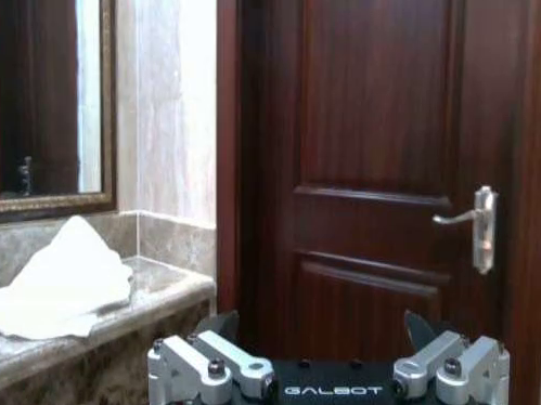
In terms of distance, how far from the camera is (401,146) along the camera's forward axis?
831 millimetres

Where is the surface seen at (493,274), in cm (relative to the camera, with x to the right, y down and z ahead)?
(48.4, 11.7, 72.2)

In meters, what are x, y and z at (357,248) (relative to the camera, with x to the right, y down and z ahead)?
(0.226, 0.090, 0.907)

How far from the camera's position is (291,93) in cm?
100.0

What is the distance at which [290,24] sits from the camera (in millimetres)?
993

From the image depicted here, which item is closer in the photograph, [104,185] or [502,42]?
[502,42]

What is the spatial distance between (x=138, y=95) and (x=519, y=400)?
1.228 meters

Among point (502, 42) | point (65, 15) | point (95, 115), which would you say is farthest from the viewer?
point (65, 15)

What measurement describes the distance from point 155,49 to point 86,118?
0.403 meters

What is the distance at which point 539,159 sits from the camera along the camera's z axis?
0.587 meters

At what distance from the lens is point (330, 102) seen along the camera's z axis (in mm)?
935

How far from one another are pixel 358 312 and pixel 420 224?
240 mm

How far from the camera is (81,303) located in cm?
79.7

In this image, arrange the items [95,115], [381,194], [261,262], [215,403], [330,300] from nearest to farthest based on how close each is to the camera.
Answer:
[215,403] < [381,194] < [330,300] < [261,262] < [95,115]

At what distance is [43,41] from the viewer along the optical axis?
1.707 meters

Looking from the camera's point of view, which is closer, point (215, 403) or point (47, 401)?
point (215, 403)

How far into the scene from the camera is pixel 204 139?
3.502 ft

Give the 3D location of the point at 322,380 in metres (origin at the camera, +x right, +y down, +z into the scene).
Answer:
(0.019, 0.048, 0.125)

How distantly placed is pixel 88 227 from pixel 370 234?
70.7 cm

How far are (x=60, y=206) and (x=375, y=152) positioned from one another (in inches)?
33.76

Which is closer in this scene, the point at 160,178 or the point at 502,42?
the point at 502,42

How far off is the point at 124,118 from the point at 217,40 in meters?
0.411

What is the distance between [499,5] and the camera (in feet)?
2.297
